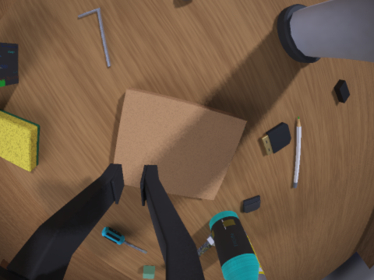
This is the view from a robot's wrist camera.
Is it the screwdriver @ [118, 238] or the bottle @ [233, 247] that's farther from the camera? the screwdriver
Report the point-to-point distance between the box @ [176, 142] and the bottle @ [233, 247]. Use cm. Round it. 18 cm
How far is the spot at pixel [193, 60] away from the plug @ [276, 138]? Use cm. Round it. 17 cm
What's the depth to the sponge @ [13, 138]? Use cm. Round it. 18 cm
Using depth, how far is the screwdriver @ [118, 238] from the hex key @ [101, 32]? Use cm. Round it. 33 cm
Work out how far the hex key @ [101, 32] is from the camera's viewpoint. Use cm. Round it. 18 cm
How much more remote from the camera is the plug @ [276, 138] than the box @ [176, 142]? Use cm. Round it. 3 cm
What's the range from the camera to the spot at pixel [88, 181]? Use cm. Round it. 25 cm
